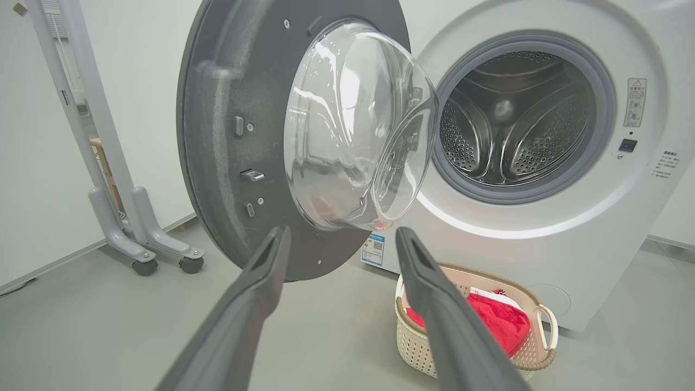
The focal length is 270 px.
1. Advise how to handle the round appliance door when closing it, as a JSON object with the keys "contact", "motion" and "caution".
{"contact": "outer rim, on the side away from the hinge", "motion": "swing it gently on its hinge until it latches", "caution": "avoid knocking the clear bowl and keep fabric out of the seal"}
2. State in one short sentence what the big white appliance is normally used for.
It is used for washing clothes.
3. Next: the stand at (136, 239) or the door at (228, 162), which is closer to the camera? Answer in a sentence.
The door is closer.
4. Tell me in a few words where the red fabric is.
In the basket on the floor.
